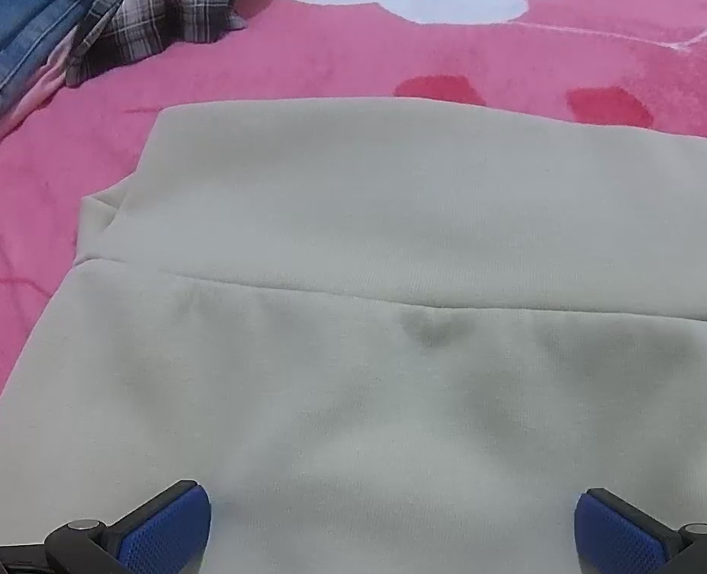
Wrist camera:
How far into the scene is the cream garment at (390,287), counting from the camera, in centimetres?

17.0 centimetres.

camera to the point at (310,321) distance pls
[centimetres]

16.6 centimetres.

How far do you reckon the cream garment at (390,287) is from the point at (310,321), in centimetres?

2.6 centimetres.

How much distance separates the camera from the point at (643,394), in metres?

0.140 metres.

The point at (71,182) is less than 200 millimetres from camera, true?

Nope.

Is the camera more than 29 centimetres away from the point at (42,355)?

Nope.

